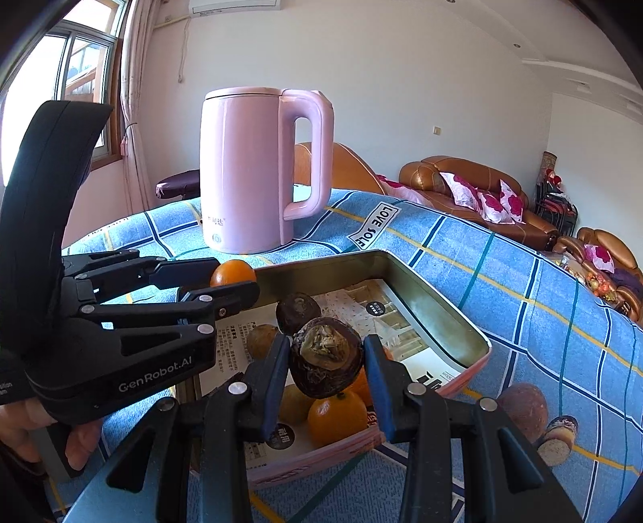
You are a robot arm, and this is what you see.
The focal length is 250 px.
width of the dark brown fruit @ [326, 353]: 3.8 centimetres
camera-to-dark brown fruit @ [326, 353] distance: 10.6 centimetres
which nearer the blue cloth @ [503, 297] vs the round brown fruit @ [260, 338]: the round brown fruit
